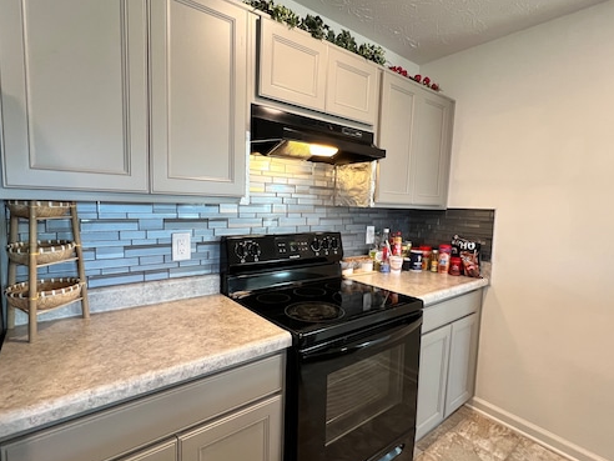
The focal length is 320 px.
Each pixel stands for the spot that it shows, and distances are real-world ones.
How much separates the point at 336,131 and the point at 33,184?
1.23 m

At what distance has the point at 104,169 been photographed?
107cm

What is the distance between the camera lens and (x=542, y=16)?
1845 millimetres

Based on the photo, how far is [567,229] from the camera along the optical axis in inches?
71.8

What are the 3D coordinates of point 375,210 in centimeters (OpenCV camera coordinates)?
(52, -15, 242)

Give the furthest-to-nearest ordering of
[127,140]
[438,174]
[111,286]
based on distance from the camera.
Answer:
1. [438,174]
2. [111,286]
3. [127,140]

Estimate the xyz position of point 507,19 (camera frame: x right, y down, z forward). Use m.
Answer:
(1.18, -1.24, 1.88)

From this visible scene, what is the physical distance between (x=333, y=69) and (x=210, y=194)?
2.99 feet

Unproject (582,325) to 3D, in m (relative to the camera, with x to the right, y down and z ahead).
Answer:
(1.56, 0.54, 1.78)

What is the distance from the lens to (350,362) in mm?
1294

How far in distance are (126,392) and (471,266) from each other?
2117 mm

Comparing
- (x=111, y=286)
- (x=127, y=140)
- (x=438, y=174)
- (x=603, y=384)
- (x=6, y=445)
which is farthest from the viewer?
(x=438, y=174)

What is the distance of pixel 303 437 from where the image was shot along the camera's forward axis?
117 centimetres

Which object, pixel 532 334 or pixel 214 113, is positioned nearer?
pixel 214 113

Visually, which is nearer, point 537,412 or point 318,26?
point 318,26

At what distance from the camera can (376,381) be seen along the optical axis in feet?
4.79

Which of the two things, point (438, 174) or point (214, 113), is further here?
point (438, 174)

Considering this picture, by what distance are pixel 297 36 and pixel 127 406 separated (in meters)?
1.55

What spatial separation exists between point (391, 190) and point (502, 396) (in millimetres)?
1574

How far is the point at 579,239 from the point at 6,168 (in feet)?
8.39

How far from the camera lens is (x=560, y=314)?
1.85m

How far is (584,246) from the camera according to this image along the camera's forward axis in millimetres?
1764

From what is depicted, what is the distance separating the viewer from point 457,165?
7.63 ft
